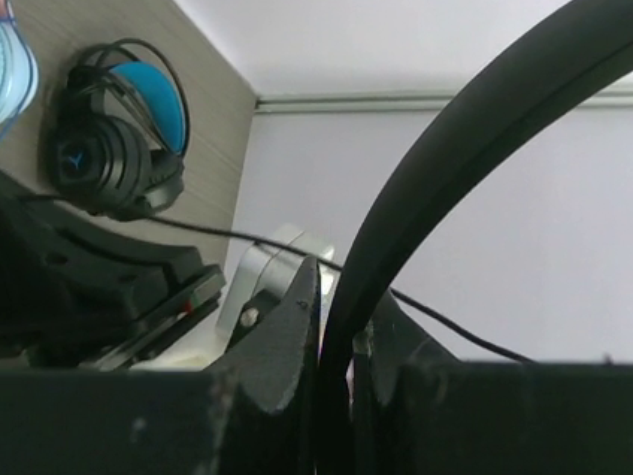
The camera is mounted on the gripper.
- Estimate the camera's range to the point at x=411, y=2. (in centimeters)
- 75.1 cm
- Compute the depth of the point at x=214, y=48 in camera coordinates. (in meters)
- 0.902 m
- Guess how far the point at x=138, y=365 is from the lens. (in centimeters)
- 23.8 cm
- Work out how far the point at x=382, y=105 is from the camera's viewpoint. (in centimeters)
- 99.9 cm
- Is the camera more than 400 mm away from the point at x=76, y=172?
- yep
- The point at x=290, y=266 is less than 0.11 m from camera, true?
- nope
